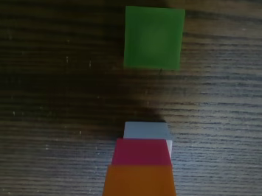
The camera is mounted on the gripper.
Query: Measure the width of the green cube near (155, 37) from the image.
Result: 2.5 cm
Query: what depth is the red cube near (142, 152) at
Result: 10.8 cm
Query: Please tell me the depth of the green cube near (155, 37) as seen from the camera.
Result: 10.7 cm
